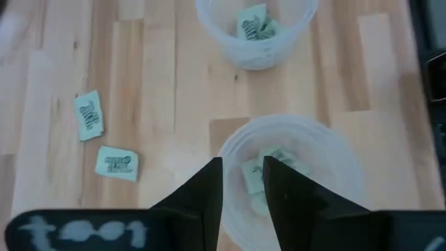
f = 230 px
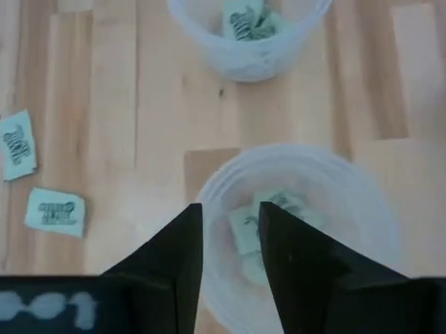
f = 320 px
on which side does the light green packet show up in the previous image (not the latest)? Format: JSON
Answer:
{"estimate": "left"}
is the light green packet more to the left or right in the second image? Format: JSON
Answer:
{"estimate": "left"}
